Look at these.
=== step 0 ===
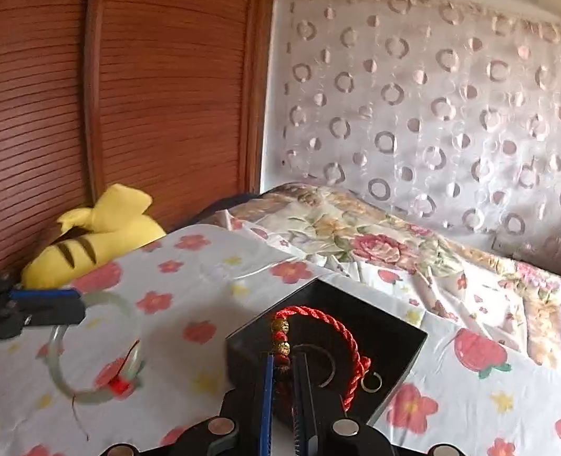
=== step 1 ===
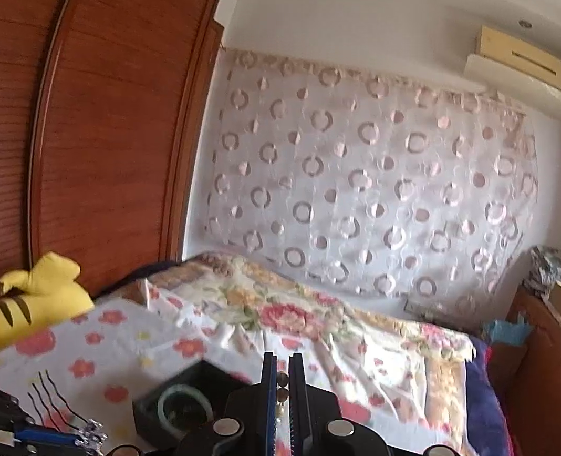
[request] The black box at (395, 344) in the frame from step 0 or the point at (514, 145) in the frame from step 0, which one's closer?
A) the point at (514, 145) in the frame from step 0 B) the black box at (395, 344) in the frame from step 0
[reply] B
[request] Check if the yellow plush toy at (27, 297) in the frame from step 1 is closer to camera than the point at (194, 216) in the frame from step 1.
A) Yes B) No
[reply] A
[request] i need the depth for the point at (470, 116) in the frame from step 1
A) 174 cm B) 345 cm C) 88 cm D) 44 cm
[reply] A
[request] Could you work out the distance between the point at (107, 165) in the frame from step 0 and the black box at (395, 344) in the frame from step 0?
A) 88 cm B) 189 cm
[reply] A
